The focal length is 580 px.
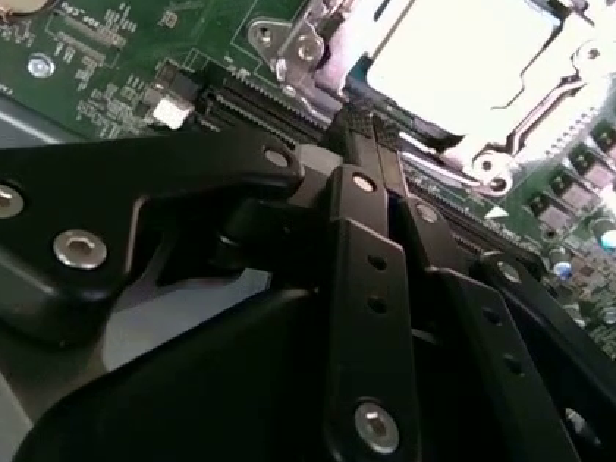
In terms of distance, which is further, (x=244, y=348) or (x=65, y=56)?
(x=65, y=56)

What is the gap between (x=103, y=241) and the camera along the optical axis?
2.97 inches

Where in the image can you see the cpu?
(470, 31)

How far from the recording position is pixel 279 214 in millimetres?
107

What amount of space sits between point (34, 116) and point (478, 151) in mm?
143

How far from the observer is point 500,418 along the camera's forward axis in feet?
0.24

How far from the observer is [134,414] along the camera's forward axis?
0.205ft

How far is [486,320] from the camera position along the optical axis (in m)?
0.09

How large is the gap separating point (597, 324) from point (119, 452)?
229 millimetres

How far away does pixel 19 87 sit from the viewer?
0.591ft

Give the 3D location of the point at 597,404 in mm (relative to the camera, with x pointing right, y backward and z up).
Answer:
(46, -95, -28)

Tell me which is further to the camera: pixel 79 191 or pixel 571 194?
pixel 571 194

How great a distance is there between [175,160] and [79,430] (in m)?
0.05

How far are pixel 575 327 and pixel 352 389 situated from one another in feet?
0.20

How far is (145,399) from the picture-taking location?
2.54 inches

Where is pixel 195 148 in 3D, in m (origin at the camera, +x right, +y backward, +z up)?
(-0.020, -0.102, 0.015)

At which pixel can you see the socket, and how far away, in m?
(313, 15), 0.159 m

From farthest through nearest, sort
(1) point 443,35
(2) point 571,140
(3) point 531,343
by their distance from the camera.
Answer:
(2) point 571,140, (1) point 443,35, (3) point 531,343

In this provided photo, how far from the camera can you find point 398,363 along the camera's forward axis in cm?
7.4
